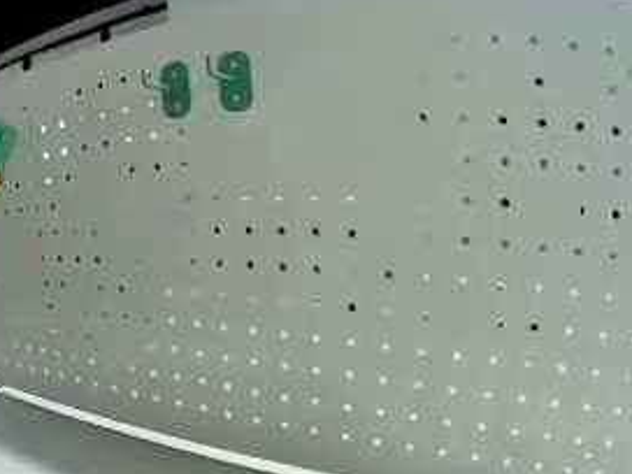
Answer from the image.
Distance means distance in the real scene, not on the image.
The segment joining point (210,349) and point (305,296) has a length of 0.098m.
Point (194,291) and point (173,261) sit about 0.030m from each other.
The distance separating point (24,372) and point (68,431) is roughly 0.109m.
The distance from the camera to point (458,454) is 0.332m.
The scene depth at point (24,372) is 0.479m.
In this image, the depth of point (210,349) is roughly 0.387m.
The picture puts point (173,261) at a depth of 0.385m.
The distance from the camera to point (68,431) is 0.427m.
